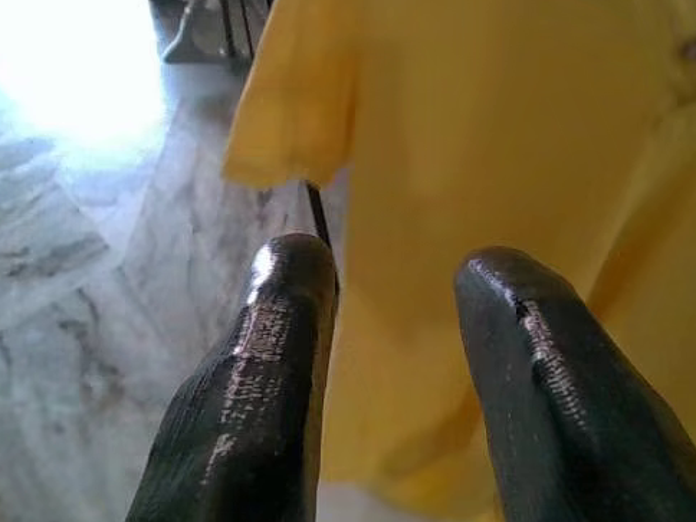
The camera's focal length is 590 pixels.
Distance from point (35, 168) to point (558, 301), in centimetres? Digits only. 136
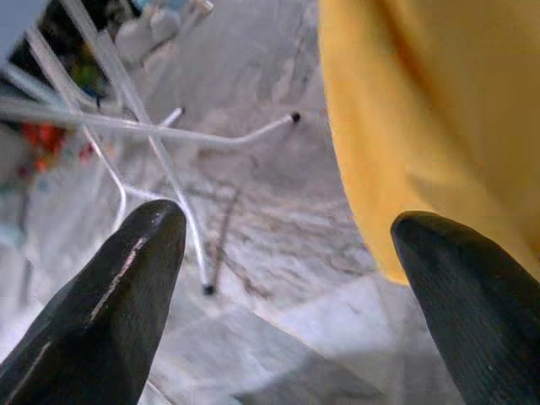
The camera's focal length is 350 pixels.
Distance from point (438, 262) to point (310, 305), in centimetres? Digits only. 77
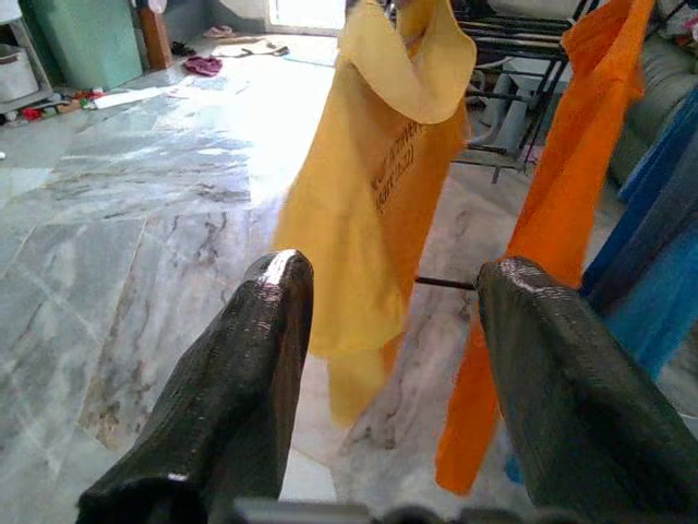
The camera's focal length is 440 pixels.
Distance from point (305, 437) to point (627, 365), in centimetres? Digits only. 86
